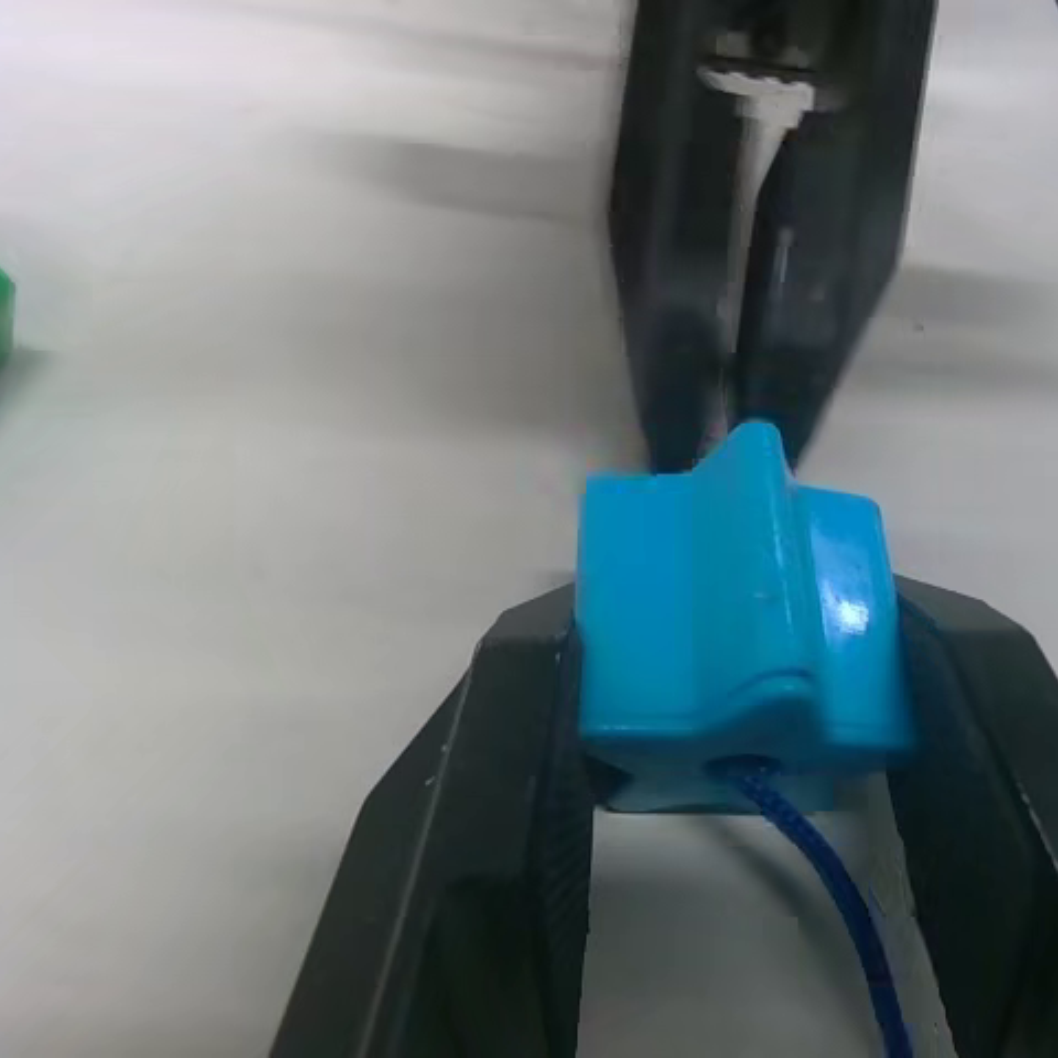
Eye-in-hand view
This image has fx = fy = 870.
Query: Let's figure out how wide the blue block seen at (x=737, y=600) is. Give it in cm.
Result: 3.0 centimeters
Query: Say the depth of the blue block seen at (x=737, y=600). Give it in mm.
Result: 78 millimeters
